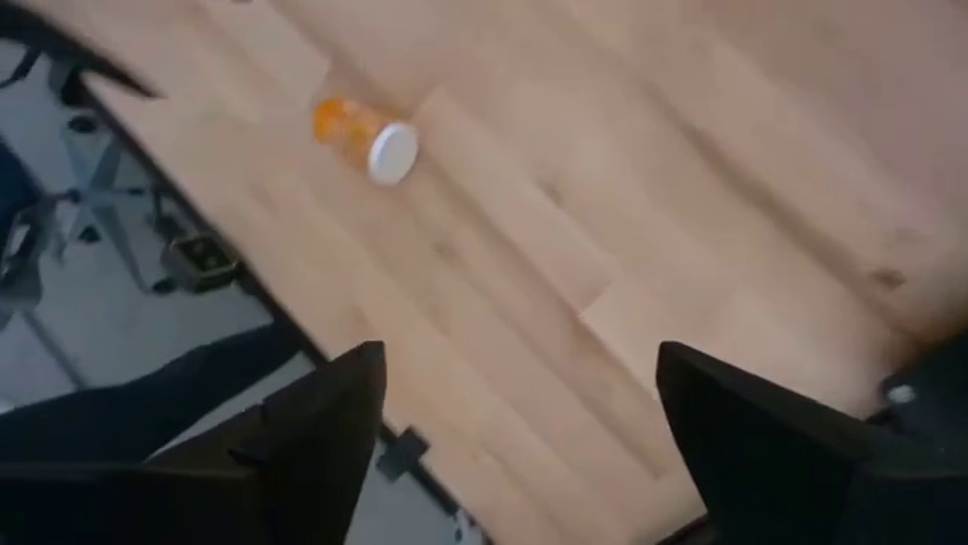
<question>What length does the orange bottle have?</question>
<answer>80 millimeters</answer>
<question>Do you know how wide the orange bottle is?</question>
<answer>40 millimeters</answer>
